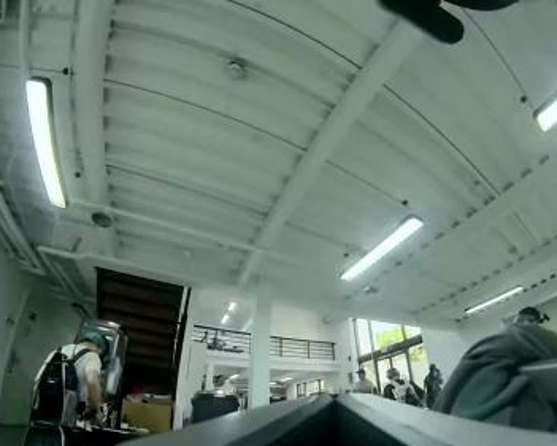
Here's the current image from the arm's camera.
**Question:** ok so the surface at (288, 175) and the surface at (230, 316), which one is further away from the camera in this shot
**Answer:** the surface at (230, 316)

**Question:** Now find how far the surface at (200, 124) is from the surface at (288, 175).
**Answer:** about 0.76 m

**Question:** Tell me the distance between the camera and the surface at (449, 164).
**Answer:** about 1.71 m

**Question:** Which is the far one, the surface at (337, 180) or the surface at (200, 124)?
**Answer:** the surface at (337, 180)

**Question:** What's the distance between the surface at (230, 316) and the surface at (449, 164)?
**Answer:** about 4.67 m

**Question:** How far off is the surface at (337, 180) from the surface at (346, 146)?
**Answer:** about 0.32 m

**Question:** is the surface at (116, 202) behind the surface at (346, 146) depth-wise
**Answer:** yes

